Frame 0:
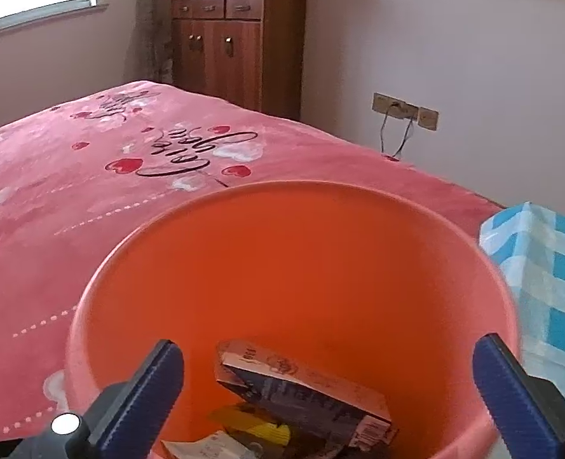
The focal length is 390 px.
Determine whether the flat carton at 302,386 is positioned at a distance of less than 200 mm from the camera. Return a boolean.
false
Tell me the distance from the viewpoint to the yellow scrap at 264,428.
247 mm
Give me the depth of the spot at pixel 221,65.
2010 mm
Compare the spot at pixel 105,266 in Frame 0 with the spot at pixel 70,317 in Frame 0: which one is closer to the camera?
the spot at pixel 105,266 in Frame 0
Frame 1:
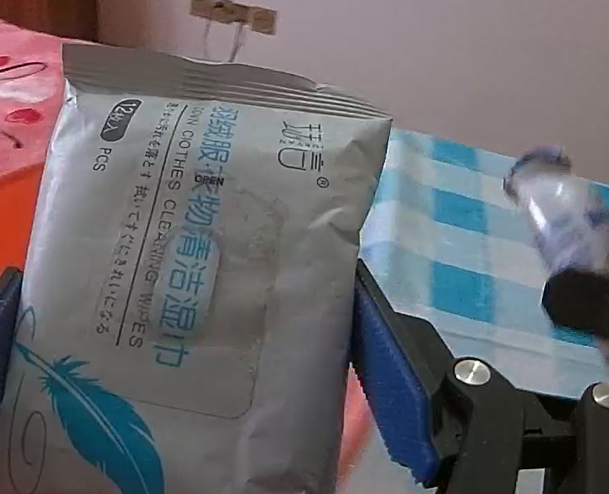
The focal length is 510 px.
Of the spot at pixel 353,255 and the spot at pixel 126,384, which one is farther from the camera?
the spot at pixel 353,255
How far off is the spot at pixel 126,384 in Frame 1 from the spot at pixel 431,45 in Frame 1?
1590 mm
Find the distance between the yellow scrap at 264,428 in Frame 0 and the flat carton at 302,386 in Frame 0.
41 mm
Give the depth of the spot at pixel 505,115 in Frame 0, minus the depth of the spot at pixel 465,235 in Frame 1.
877 mm
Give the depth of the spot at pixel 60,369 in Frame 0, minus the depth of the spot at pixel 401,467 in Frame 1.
115 mm
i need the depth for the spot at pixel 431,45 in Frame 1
1482 mm
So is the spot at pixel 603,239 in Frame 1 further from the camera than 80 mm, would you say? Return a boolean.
true
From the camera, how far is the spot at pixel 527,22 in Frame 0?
1093 mm
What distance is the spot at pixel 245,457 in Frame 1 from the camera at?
97 mm
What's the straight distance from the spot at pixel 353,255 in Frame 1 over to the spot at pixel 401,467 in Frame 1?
211 mm
